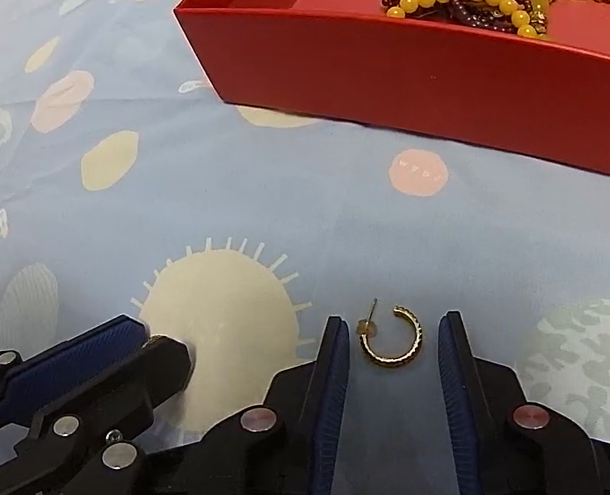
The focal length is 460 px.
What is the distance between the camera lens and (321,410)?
0.289ft

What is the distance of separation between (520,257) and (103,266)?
0.151m

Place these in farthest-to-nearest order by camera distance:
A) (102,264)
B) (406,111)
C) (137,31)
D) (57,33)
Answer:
(57,33)
(137,31)
(102,264)
(406,111)

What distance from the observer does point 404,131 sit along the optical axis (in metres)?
0.157

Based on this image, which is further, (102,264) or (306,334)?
(102,264)

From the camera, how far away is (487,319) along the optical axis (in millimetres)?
122

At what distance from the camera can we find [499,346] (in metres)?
0.118

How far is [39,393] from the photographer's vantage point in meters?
0.117

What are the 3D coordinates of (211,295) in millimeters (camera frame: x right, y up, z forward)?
(-31, -16, 151)

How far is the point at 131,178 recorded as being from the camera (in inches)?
7.37

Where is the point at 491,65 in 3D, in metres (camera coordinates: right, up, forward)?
(0.049, 0.049, 0.110)

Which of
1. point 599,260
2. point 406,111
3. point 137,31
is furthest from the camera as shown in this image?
point 137,31

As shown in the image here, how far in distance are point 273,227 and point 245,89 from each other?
0.057m

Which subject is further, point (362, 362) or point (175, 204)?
point (175, 204)

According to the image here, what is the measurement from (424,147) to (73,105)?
0.640 feet

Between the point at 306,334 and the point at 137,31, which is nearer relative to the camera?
the point at 306,334

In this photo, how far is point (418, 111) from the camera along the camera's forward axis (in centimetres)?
14.2

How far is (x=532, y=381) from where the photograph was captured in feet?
0.363

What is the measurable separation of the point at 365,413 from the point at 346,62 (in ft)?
0.340

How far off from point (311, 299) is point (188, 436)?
5.9 cm

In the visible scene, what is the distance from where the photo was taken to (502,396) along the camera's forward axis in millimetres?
84

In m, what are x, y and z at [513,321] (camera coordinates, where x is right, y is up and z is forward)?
(0.058, -0.022, 0.119)

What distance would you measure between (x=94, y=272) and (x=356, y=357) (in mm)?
110
